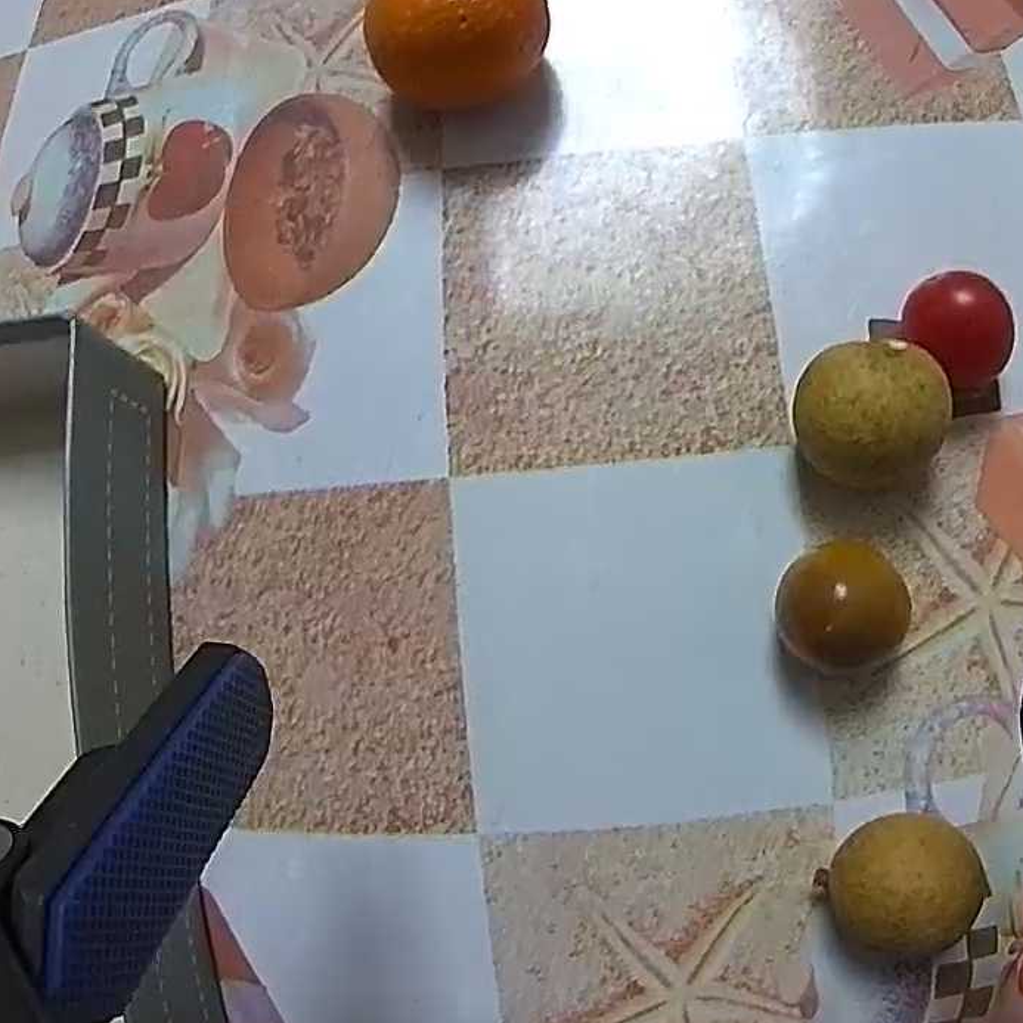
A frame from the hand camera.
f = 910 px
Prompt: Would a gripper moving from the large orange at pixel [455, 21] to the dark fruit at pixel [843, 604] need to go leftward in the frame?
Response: no

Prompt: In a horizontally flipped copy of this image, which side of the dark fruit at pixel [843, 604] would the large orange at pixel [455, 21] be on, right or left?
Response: right

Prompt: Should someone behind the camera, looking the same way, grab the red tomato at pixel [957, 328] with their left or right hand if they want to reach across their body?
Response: left

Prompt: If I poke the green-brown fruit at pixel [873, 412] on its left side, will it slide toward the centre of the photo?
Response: no

